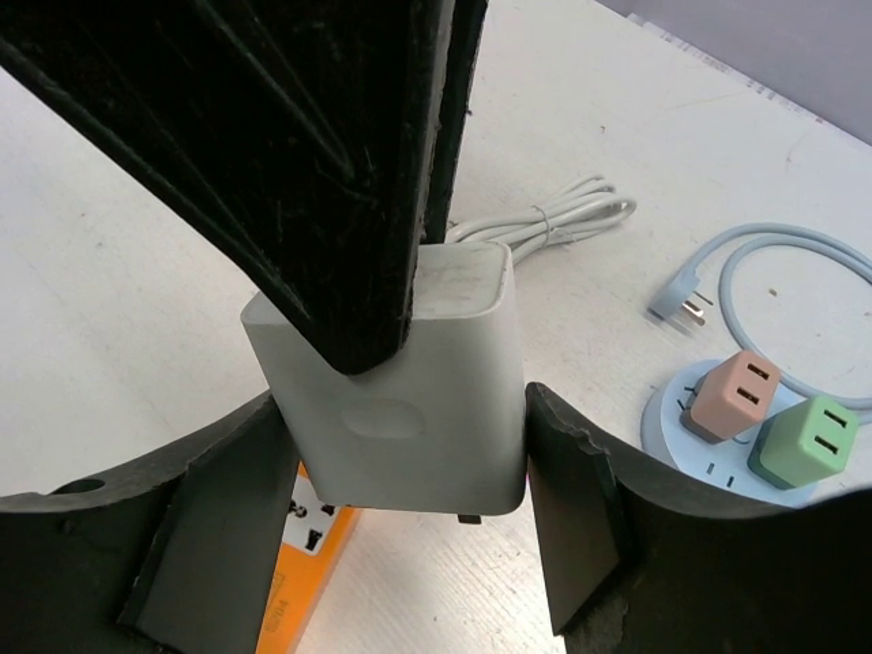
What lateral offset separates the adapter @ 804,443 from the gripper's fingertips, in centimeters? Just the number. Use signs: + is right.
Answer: +19.8
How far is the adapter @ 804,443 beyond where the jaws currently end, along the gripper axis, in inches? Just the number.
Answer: 2.0
